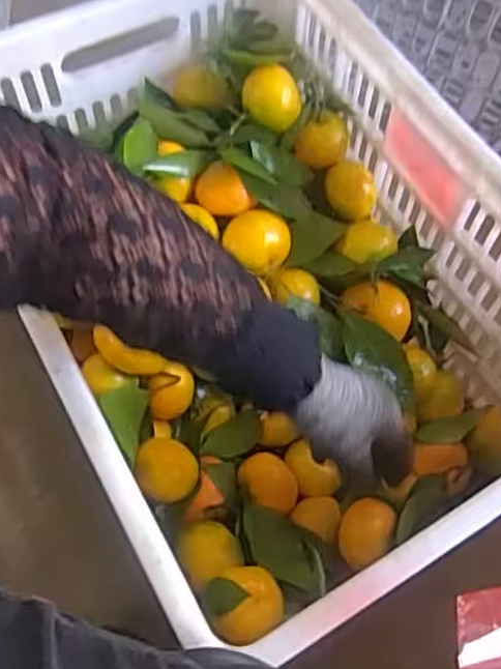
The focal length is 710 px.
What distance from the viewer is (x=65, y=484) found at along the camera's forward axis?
2.185 ft

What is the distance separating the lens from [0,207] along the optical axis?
258 millimetres

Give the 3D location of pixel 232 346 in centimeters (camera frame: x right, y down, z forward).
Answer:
(-1.0, 0.5, 39.9)

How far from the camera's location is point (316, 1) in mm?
607

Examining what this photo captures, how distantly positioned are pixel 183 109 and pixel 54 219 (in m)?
0.39

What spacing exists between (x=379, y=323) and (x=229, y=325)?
0.837 feet

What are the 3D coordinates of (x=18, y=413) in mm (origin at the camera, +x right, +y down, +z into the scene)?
(-225, 74, 706)

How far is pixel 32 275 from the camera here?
1.053ft

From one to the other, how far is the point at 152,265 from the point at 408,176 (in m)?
0.34

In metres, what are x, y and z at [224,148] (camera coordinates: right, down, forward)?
(-0.022, -0.163, 0.609)

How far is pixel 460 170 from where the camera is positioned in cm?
54.1

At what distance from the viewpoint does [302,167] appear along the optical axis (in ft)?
2.09

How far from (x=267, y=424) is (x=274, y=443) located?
0.02 meters

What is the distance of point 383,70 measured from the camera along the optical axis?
0.57 meters

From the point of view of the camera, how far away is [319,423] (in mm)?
460

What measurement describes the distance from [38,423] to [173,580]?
1.198ft

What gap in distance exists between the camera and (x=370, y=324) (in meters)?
0.62

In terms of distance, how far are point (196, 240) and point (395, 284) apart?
313 millimetres
